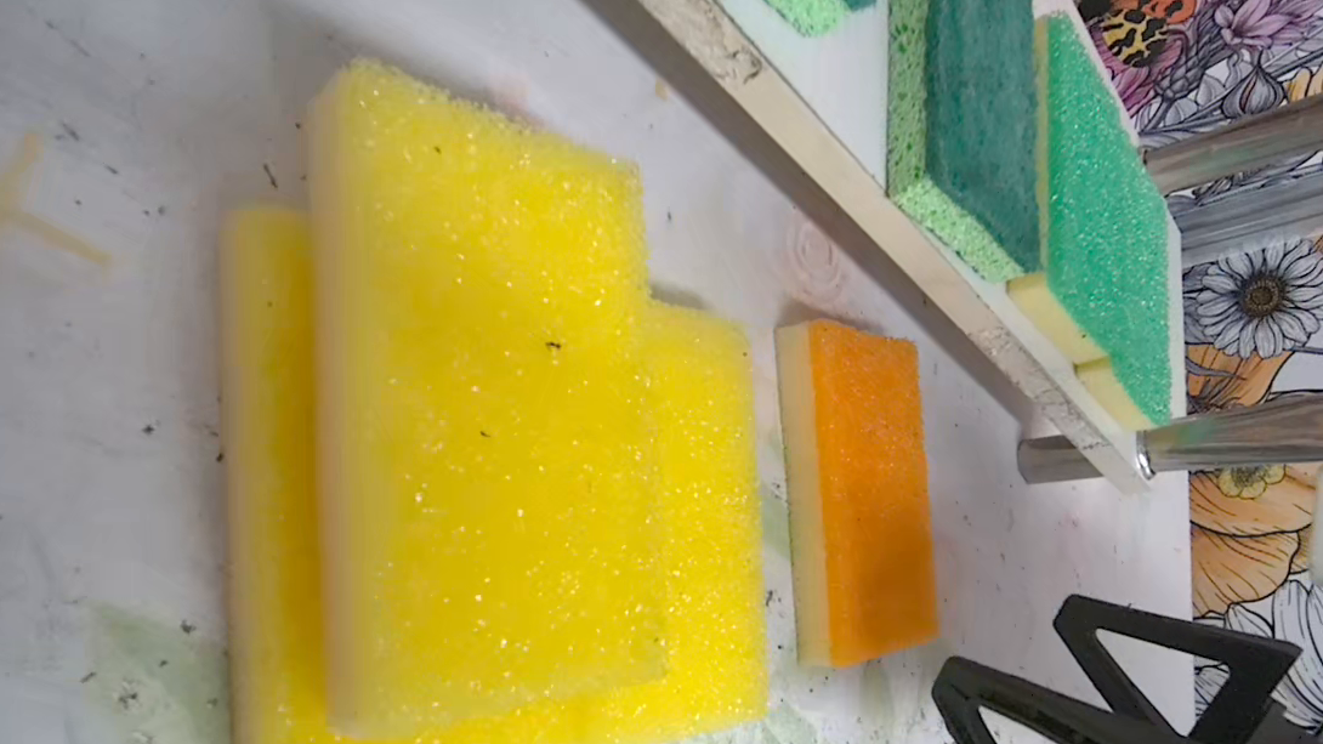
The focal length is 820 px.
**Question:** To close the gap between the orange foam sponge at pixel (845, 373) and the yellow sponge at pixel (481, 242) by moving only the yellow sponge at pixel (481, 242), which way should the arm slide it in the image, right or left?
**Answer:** right

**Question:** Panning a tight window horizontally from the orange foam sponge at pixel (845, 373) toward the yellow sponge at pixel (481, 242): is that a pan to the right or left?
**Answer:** left

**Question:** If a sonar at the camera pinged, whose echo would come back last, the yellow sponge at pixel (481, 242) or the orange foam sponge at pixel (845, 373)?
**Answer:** the orange foam sponge

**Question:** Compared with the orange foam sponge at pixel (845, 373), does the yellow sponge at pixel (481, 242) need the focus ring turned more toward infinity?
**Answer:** no

